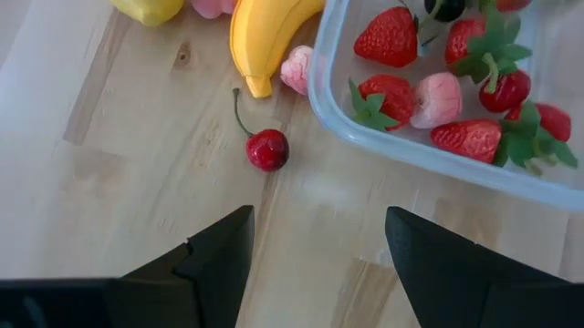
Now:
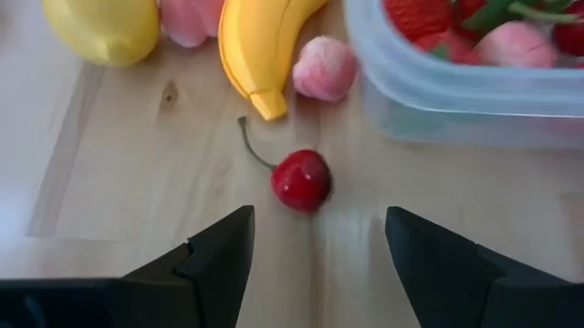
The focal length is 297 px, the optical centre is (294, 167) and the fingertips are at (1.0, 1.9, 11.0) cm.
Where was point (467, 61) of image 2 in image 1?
[394, 106]
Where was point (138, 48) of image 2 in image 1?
[166, 14]
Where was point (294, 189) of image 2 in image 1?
[260, 156]
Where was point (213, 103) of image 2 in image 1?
[218, 69]
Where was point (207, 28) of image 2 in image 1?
[223, 6]
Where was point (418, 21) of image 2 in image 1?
[379, 53]
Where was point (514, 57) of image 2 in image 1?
[434, 100]
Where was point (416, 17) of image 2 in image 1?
[378, 50]
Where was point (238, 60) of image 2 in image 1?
[242, 50]
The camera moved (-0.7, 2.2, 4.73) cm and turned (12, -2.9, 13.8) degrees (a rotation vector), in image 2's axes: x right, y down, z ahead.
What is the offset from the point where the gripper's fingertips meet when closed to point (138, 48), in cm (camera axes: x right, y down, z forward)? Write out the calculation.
In image 1: (166, 14)
Lens distortion: small
Without the rotation = (166, 14) rotated by (-12, 2.9, -13.8) degrees = (169, 117)
Disparity in y = 117 - 48 = 69 px
Pixels from centre = 117 - 167 = -50 px
Depth = (focal length * move down - pixels from centre * move ahead) / disparity = (297 * 2.2 - (-50) * 4.73) / 69 = (653.4 - (-236.5)) / 69 = 889.9 / 69 = 12.9 cm
Right of the camera = (x - centre x) * depth / focal length = (138 - 294) * 12.9 / 297 = -6.8 cm
Down from the camera = (y - centre y) * depth / focal length = (48 - 167) * 12.9 / 297 = -5.2 cm
Offset = (right, down, depth) - fingertips = (-6.8, -5.2, 12.9) - (1.0, 1.9, 11.0) = (-7.8, -7.1, 1.9) cm
Between the fingers? no
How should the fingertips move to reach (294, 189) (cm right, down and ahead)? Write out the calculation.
In image 1: (260, 156)
Lens distortion: small
Without the rotation = (260, 156) rotated by (-12, 2.9, -13.8) degrees = (281, 225)
Disparity in y = 225 - 189 = 36 px
Pixels from centre = 225 - 167 = 58 px
Depth = (focal length * move down - pixels from centre * move ahead) / disparity = (297 * 2.2 - 58 * 4.73) / 36 = (653.4 - 274.34) / 36 = 379.06 / 36 = 10.5 cm
Right of the camera = (x - centre x) * depth / focal length = (294 - 294) * 10.5 / 297 = 0.0 cm
Down from the camera = (y - centre y) * depth / focal length = (189 - 167) * 10.5 / 297 = 0.8 cm
Offset = (right, down, depth) - fingertips = (0.0, 0.8, 10.5) - (1.0, 1.9, 11.0) = (-1.0, -1.1, -0.5) cm
Between the fingers? maybe
